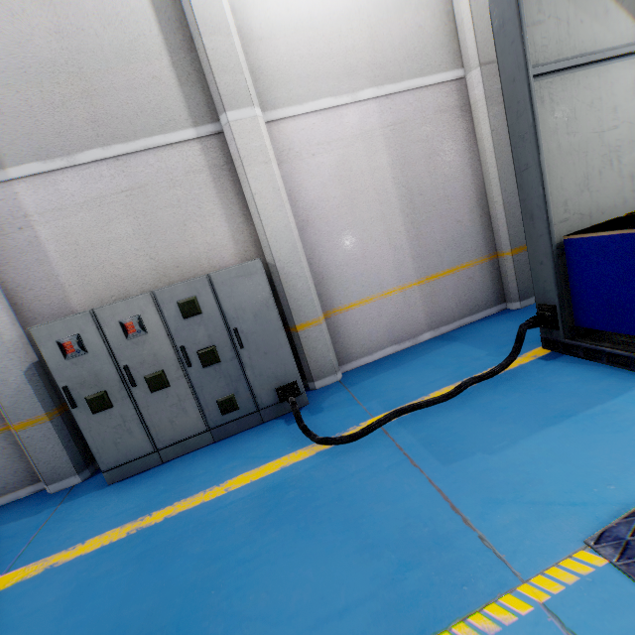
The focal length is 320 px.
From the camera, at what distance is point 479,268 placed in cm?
571

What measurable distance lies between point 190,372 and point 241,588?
2518mm

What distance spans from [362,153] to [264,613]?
542 centimetres

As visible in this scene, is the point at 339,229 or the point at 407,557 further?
the point at 339,229

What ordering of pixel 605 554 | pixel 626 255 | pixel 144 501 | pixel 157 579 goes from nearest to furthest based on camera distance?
1. pixel 605 554
2. pixel 157 579
3. pixel 626 255
4. pixel 144 501

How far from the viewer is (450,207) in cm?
541

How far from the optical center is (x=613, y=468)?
2.28 metres

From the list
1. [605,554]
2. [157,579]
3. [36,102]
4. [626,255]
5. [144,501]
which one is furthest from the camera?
[36,102]

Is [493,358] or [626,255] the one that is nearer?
[626,255]

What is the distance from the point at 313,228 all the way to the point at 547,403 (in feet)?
12.1

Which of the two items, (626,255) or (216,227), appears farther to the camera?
(216,227)

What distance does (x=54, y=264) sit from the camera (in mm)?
4188

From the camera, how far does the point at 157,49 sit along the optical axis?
13.5ft

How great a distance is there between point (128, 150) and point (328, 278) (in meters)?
3.24

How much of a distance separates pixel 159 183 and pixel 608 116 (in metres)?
5.52

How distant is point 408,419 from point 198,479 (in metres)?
2.49

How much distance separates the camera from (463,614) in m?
1.73

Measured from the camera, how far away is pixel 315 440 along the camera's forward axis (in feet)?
11.9

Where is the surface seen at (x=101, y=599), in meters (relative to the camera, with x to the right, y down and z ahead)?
(-1.70, 2.22, 2.50)

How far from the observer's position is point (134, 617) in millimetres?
2275

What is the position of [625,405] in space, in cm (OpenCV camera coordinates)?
(273, 78, 282)

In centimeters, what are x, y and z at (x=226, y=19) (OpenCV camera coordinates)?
(-116, -381, 406)

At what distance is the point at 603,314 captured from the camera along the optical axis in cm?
340
